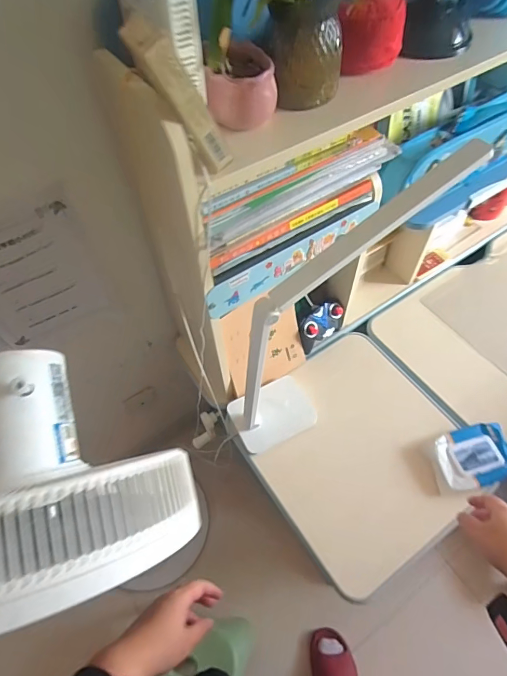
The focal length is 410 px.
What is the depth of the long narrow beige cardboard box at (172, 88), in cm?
40.2
